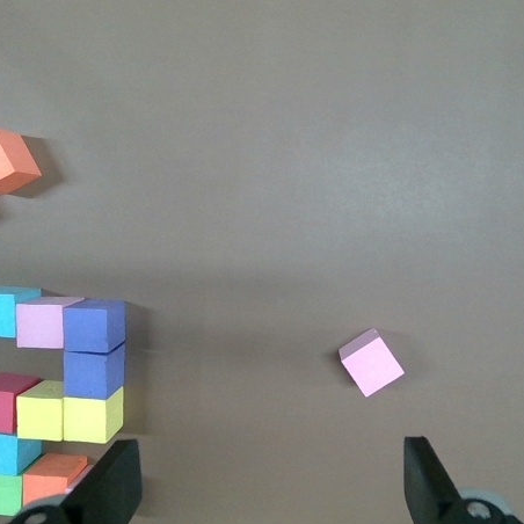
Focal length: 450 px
<question>Is the pink block located at (x=368, y=359) located at the right of the gripper, in this picture? (yes/no)</question>
<answer>Yes.</answer>
<question>Distance from the jaw tips to the pink block located at (x=368, y=359) along the approach axis (cm)? Tell me briefly.</question>
<answer>40.6 centimetres from the fingertips.</answer>
